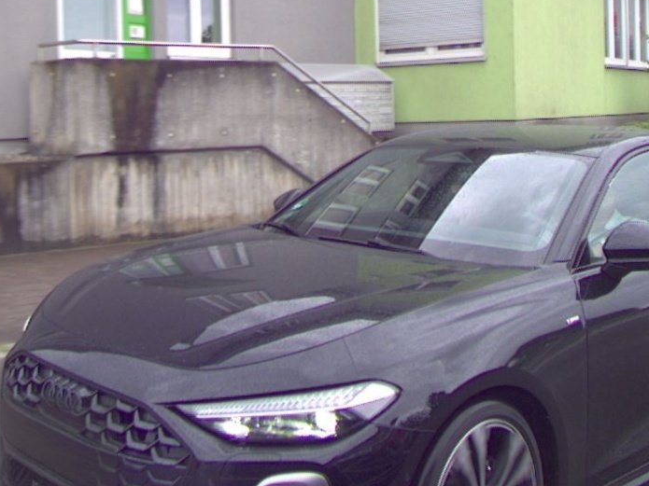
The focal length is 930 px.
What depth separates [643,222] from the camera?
4.28 m

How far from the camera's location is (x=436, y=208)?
16.9ft

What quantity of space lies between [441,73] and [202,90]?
17.9 feet

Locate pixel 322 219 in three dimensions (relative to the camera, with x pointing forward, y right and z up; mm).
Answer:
(4403, -14, 110)

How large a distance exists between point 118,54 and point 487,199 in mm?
6816

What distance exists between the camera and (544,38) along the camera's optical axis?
14386 millimetres

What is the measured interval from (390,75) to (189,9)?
12.0ft

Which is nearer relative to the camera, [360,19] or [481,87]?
[481,87]

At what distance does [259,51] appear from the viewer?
12.7 metres

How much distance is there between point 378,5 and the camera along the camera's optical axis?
14649 millimetres

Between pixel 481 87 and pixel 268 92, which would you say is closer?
pixel 268 92

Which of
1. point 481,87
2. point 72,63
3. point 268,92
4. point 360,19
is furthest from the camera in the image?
point 360,19

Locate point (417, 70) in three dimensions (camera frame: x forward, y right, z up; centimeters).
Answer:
(1434, 144, 257)

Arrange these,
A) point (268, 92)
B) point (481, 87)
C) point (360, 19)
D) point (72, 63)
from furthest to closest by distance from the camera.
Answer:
point (360, 19)
point (481, 87)
point (268, 92)
point (72, 63)

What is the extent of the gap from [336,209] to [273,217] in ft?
1.30

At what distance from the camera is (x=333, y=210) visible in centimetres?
448

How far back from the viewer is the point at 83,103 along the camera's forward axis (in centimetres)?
880

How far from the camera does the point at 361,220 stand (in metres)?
4.79

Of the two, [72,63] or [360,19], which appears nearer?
[72,63]

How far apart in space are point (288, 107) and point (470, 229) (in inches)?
235

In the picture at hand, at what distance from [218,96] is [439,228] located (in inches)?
210

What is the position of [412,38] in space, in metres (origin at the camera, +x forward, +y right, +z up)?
(14.39, 1.37, 3.06)

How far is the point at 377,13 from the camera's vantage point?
48.2 ft
